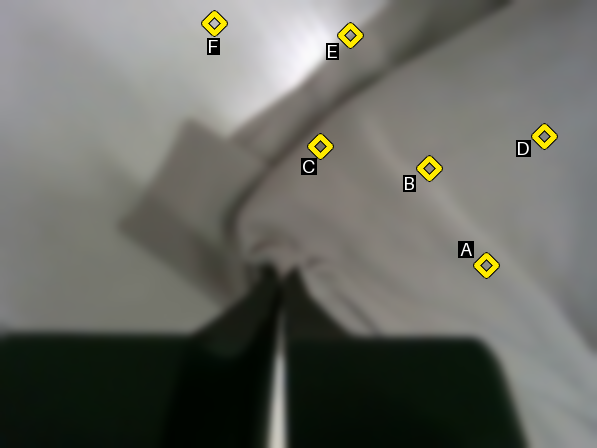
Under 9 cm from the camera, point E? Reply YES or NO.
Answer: NO
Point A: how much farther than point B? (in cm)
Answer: 2.4 cm
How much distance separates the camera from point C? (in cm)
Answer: 14.6 cm
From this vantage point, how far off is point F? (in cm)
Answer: 12.4 cm
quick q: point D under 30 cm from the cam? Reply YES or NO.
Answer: YES
